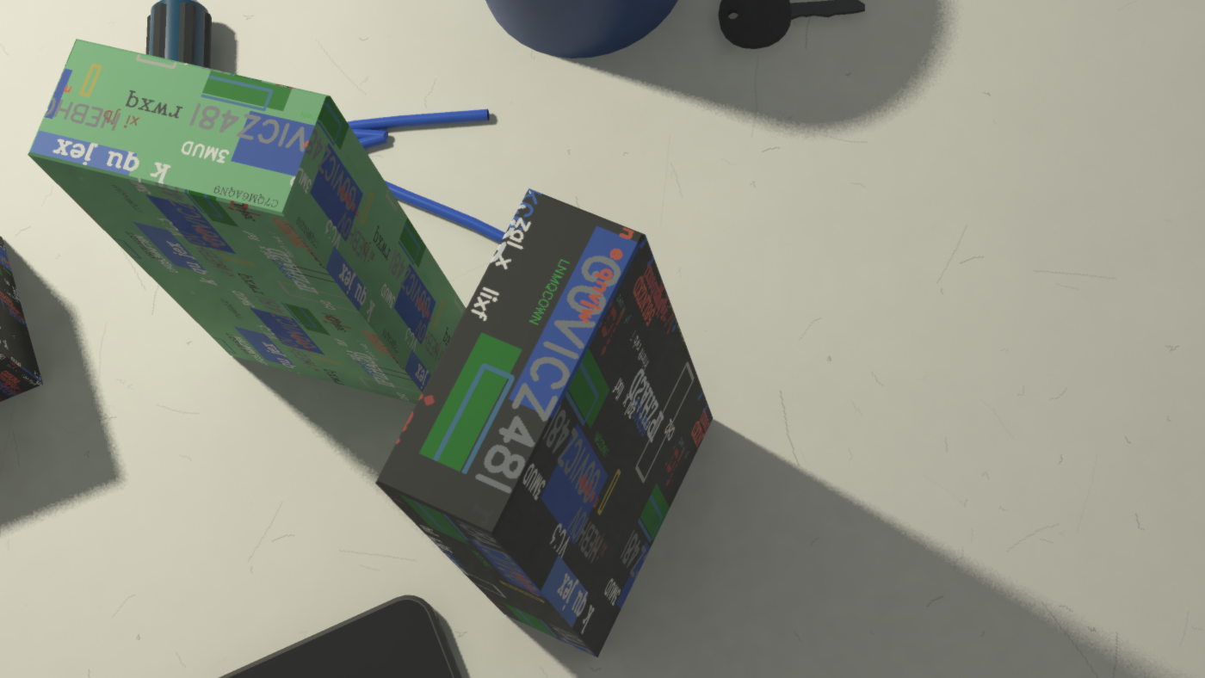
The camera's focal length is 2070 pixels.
Q1. What is the distance between the camera and the key at x=774, y=18?
A1. 762 mm

Q2. Guess how far the box at x=554, y=423 is from the lens.
A2. 549 mm

Q3. Between the spot at x=652, y=339 and the spot at x=15, y=431, which is nearer the lens?
A3. The spot at x=652, y=339

Q4. Distance of the spot at x=1059, y=443 from the lens?
A4. 695 mm

Q5. camera to the spot at x=1200, y=563 distance pls
A5. 675 mm

Q6. Depth to the spot at x=658, y=354, please.
A6. 618 mm

Q7. Can you tell how far the spot at x=489, y=576 is from the camera?
A7. 625 mm

